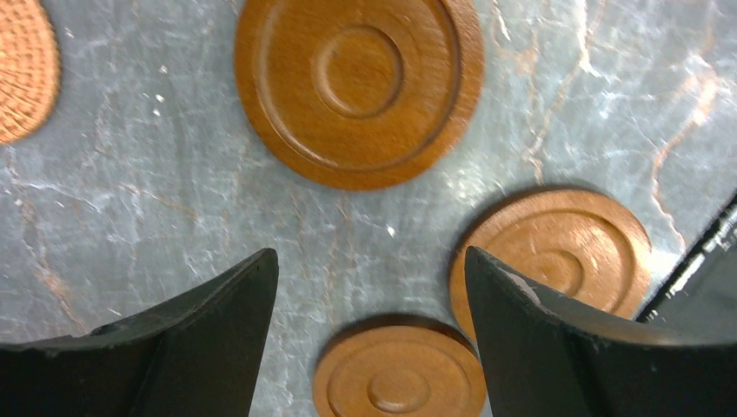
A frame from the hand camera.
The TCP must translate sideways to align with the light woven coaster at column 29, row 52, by 151 mm left.
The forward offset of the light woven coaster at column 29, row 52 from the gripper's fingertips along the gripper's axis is 80 mm.
